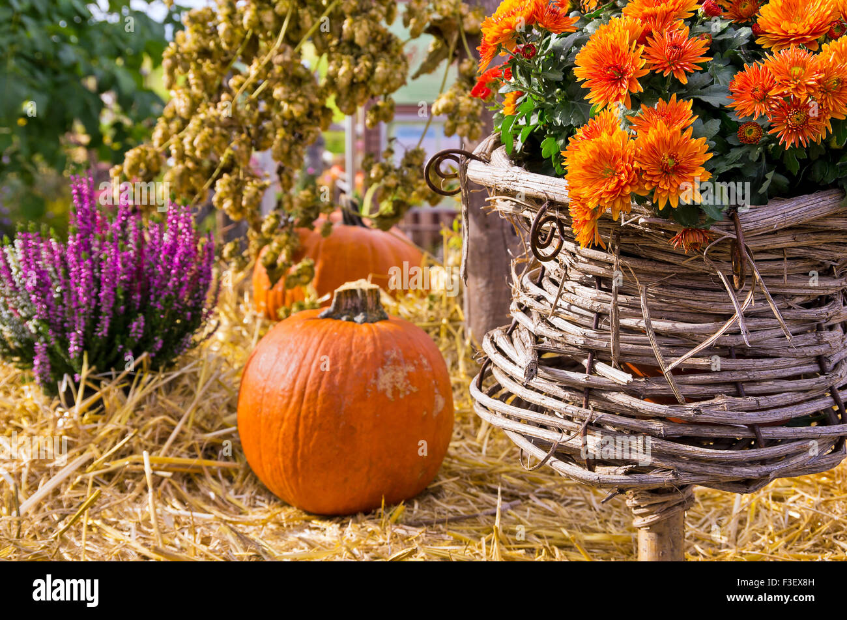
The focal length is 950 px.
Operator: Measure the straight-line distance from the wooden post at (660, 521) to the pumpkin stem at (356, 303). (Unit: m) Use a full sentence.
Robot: The straight-line distance between the wooden post at (660, 521) and the pumpkin stem at (356, 303) is 0.477 m.
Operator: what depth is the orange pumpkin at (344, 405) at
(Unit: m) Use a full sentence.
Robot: The photo places the orange pumpkin at (344, 405) at a depth of 1.043 m.
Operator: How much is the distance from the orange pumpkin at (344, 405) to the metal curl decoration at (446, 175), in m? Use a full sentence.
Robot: As the crow flies, the orange pumpkin at (344, 405) to the metal curl decoration at (446, 175) is 0.330 m.
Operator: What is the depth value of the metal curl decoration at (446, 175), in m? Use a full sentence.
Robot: Along the camera's viewing axis, the metal curl decoration at (446, 175) is 0.824 m out.
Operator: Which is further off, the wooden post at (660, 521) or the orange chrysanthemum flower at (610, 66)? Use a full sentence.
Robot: Of the wooden post at (660, 521) and the orange chrysanthemum flower at (610, 66), the camera is farther from the wooden post.
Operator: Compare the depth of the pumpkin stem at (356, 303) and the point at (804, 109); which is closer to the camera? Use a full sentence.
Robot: Measured from the camera, the closer of the pumpkin stem at (356, 303) and the point at (804, 109) is the point at (804, 109).
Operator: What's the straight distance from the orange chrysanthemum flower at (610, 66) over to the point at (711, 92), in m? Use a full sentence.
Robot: The 3D distance between the orange chrysanthemum flower at (610, 66) and the point at (711, 92) comes to 0.082 m.
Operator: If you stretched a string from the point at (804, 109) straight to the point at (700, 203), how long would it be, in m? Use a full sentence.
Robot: Measured point to point, the point at (804, 109) and the point at (700, 203) are 0.096 m apart.
